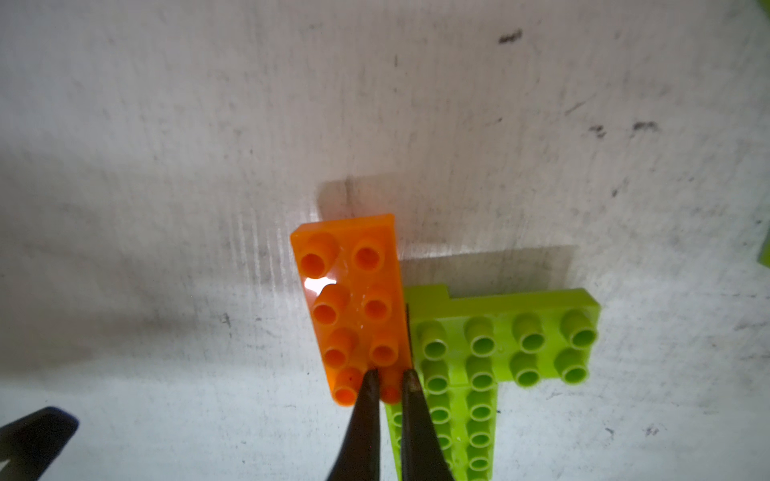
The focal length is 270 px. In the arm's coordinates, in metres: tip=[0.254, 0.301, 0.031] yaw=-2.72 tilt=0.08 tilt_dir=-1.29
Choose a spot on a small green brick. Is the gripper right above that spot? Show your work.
Small green brick: pixel (463, 409)
Where the gripper would land: (388, 387)
Offset right in the picture ≈ 0.031 m
Offset up in the picture ≈ -0.019 m
Picture right, in the arm's axes = (cos(yaw), sin(yaw)) = (cos(-2.72), sin(-2.72)) = (-0.912, -0.409)
Picture up, in the arm's axes = (-sin(yaw), cos(yaw)) = (0.409, -0.912)
Move = offset right × picture right + offset up × picture up = 0.031 × (-0.912, -0.409) + (-0.019) × (0.409, -0.912) = (-0.036, 0.005) m
Target = tip + move = (0.254, 0.301) + (-0.036, 0.005) = (0.218, 0.306) m
Length of the move = √((-0.036)² + 0.005²) = 0.036 m
Lined up (within 0.02 m)? 0.036 ≥ 0.02, so no
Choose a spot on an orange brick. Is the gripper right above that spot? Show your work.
Orange brick: pixel (346, 257)
Where the gripper would land: (388, 387)
Offset right in the picture ≈ -0.014 m
Offset up in the picture ≈ 0.046 m
Picture right, in the arm's axes = (cos(yaw), sin(yaw)) = (cos(-2.72), sin(-2.72)) = (-0.912, -0.409)
Picture up, in the arm's axes = (-sin(yaw), cos(yaw)) = (0.409, -0.912)
Move = offset right × picture right + offset up × picture up = -0.014 × (-0.912, -0.409) + 0.046 × (0.409, -0.912) = (0.032, -0.036) m
Target = tip + move = (0.254, 0.301) + (0.032, -0.036) = (0.286, 0.265) m
Length of the move = √(0.032² + (-0.036)²) = 0.048 m
Lined up (within 0.02 m)? 0.048 ≥ 0.02, so no
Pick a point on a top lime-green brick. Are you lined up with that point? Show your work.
Top lime-green brick: pixel (522, 338)
Where the gripper would land: (388, 387)
Offset right in the picture ≈ 0.045 m
Offset up in the picture ≈ 0.018 m
Picture right, in the arm's axes = (cos(yaw), sin(yaw)) = (cos(-2.72), sin(-2.72)) = (-0.912, -0.409)
Picture up, in the arm's axes = (-sin(yaw), cos(yaw)) = (0.409, -0.912)
Move = offset right × picture right + offset up × picture up = 0.045 × (-0.912, -0.409) + 0.018 × (0.409, -0.912) = (-0.034, -0.035) m
Target = tip + move = (0.254, 0.301) + (-0.034, -0.035) = (0.220, 0.266) m
Length of the move = √((-0.034)² + (-0.035)²) = 0.049 m
Lined up (within 0.02 m)? 0.049 ≥ 0.02, so no
